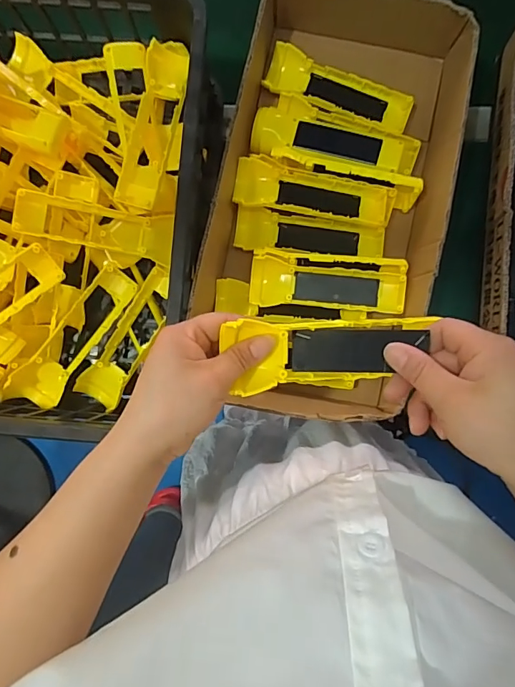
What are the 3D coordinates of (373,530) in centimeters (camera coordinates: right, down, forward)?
(6.0, 9.7, 23.0)

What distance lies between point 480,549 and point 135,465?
23.3 cm

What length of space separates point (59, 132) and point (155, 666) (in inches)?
18.11

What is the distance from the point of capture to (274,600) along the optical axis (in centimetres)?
20.0

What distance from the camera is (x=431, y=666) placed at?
182 millimetres

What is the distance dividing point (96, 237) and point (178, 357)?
0.860 ft

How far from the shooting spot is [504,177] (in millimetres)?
442

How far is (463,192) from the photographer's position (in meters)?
0.512

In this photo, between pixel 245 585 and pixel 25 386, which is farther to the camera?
pixel 25 386

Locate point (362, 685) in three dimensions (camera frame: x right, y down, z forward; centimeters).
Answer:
(4.1, 13.4, 17.5)

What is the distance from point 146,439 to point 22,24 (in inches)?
18.66

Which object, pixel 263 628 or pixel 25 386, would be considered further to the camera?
pixel 25 386

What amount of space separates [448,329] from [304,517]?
0.495 feet

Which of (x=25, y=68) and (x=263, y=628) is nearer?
(x=263, y=628)

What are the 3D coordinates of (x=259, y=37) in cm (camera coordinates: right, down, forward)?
(0.2, -32.1, 46.9)

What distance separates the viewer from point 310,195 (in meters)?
0.496

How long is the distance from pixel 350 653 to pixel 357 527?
60 mm

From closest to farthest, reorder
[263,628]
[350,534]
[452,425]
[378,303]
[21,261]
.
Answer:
1. [263,628]
2. [350,534]
3. [452,425]
4. [21,261]
5. [378,303]

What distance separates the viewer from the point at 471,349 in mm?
274

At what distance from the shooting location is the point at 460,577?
0.842ft

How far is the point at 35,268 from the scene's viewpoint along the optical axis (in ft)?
1.461

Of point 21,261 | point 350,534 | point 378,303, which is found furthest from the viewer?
point 378,303

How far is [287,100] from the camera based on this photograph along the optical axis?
50.2 centimetres
